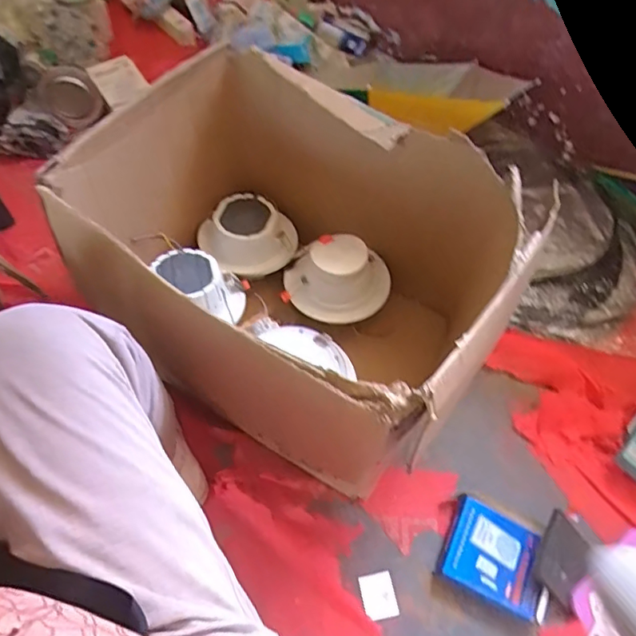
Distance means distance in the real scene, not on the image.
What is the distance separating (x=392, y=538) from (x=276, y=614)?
0.198 m

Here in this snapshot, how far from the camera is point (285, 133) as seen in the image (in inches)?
34.59

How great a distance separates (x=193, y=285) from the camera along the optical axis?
0.850m

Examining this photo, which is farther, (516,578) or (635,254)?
(635,254)

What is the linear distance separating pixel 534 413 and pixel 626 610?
0.498 m

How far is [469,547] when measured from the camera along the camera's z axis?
751mm

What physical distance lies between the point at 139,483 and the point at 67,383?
8.6cm

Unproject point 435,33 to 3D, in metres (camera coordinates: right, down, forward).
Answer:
(0.305, -0.735, 1.355)

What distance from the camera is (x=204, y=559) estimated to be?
37.3cm

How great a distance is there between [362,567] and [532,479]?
1.061 ft

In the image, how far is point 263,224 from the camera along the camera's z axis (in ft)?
3.069

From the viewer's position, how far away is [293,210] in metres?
1.009

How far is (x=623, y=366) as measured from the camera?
968 millimetres

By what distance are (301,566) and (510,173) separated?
0.604 meters

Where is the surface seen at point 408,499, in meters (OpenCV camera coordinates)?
(0.141, 0.282, 0.813)

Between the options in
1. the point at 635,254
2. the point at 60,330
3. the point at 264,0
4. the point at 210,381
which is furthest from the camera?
the point at 264,0

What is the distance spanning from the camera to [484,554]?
29.51 inches

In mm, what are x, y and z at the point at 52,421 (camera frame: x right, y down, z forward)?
(-179, 70, 352)

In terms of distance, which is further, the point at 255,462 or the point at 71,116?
the point at 71,116

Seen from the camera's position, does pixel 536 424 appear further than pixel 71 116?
No

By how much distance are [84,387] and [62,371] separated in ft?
0.060

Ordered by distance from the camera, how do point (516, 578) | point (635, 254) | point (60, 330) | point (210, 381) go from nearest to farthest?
point (60, 330) → point (210, 381) → point (516, 578) → point (635, 254)

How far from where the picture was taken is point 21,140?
114.3 cm
